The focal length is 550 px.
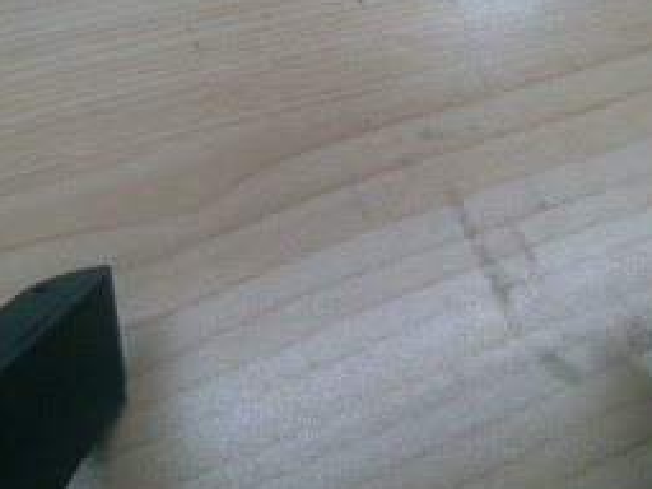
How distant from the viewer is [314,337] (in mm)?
110

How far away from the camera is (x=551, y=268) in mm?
115

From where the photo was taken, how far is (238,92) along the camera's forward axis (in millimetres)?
136

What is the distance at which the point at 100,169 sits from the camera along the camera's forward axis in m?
0.13

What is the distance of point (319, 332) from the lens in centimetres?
11.0

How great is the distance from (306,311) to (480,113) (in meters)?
0.06

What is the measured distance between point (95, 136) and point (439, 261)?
0.277ft

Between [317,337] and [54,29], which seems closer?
[317,337]

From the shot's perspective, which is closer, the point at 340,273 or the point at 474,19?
the point at 340,273

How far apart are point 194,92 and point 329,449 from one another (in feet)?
0.29

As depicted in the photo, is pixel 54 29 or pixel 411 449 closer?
pixel 411 449

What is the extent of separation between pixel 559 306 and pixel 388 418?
0.138 feet

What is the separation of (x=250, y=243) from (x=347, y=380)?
0.04 meters

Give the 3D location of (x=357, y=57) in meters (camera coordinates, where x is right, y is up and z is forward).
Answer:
(0.008, 0.047, 0.140)

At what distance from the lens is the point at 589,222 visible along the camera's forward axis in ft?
0.39

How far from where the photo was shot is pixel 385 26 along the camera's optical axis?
0.14 metres

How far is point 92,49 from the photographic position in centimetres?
14.2

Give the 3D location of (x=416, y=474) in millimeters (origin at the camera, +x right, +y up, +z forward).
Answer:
(16, -42, 98)

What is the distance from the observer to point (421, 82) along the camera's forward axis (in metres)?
0.14

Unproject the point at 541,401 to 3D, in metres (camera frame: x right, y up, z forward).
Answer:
(0.041, -0.030, 0.104)

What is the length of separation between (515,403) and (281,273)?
53 millimetres
